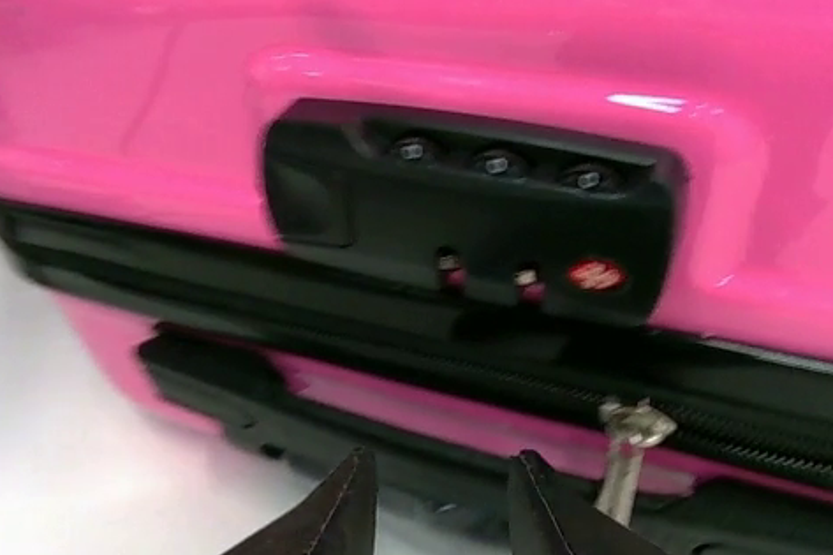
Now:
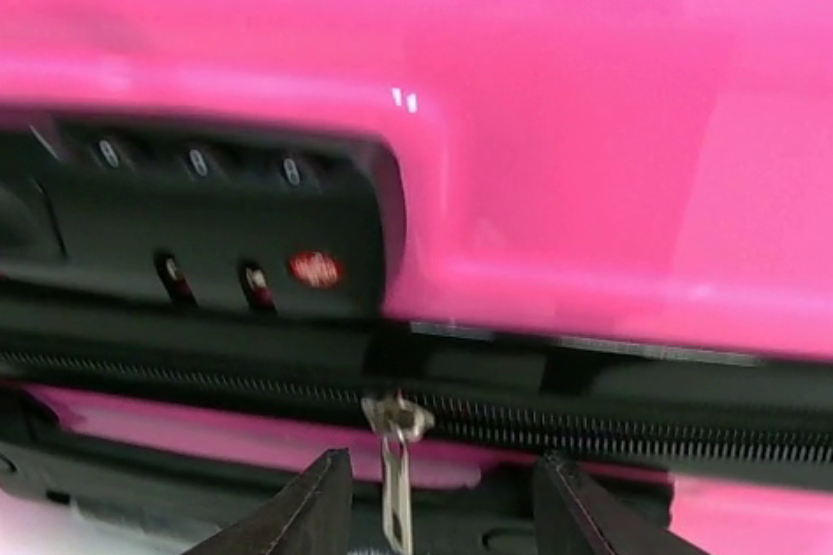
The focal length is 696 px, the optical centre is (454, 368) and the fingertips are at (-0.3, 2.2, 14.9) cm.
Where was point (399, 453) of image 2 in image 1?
[628, 455]
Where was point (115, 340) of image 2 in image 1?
[371, 321]
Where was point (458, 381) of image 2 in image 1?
[703, 394]
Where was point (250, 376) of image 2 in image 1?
[495, 366]
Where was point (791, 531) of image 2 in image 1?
out of view
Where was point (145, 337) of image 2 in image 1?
[401, 320]
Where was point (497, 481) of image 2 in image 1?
[714, 494]
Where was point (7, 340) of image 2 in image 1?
[272, 311]
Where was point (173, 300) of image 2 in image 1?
[441, 290]
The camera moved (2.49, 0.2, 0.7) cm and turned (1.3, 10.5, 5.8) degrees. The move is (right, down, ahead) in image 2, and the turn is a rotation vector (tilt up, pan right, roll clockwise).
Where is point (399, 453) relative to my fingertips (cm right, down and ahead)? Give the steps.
Same point in image 1: (628, 455)
Lens distortion: small
Corrected for the turn = (628, 455) rotated by (-1.3, -10.5, -5.8) degrees = (506, 457)
Shift in x = 506 − 399 = 107 px
Pixels from centre = 506 − 454 = 52 px
Depth = (focal length × move right − pixels from centre × move ahead) ÷ shift = (696 × 2.49 − 52 × 0.7) ÷ 107 = (1733.04 − 36.4) ÷ 107 = 1696.64 ÷ 107 = 15.9 cm
Right of the camera = (x − centre x) × depth ÷ focal length = (399 − 454) × 15.9 ÷ 696 = -1.3 cm
Down from the camera = (y − centre y) × depth ÷ focal length = (453 − 368) × 15.9 ÷ 696 = 1.9 cm
From the fingertips = (right, down, depth) − fingertips = (-1.3, 1.9, 15.9) − (-0.3, 2.2, 14.9) = (-1.0, -0.3, 1.0) cm
Would closing now pinch that exact spot? maybe
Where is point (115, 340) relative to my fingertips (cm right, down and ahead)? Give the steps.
Same point in image 1: (371, 321)
Lens distortion: small
Corrected for the turn = (371, 321) rotated by (-1.3, -10.5, -5.8) degrees = (234, 351)
Shift in x = 234 − 115 = 119 px
Pixels from centre = 234 − 454 = -220 px
Depth = (focal length × move right − pixels from centre × move ahead) ÷ shift = (696 × 2.49 − (-220) × 0.7) ÷ 119 = (1733.04 − (-154)) ÷ 119 = 1887.04 ÷ 119 = 15.9 cm
Right of the camera = (x − centre x) × depth ÷ focal length = (115 − 454) × 15.9 ÷ 696 = -7.7 cm
Down from the camera = (y − centre y) × depth ÷ focal length = (340 − 368) × 15.9 ÷ 696 = -0.6 cm
From the fingertips = (right, down, depth) − fingertips = (-7.7, -0.6, 15.9) − (-0.3, 2.2, 14.9) = (-7.4, -2.8, 1.0) cm
Would closing now pinch that exact spot? no
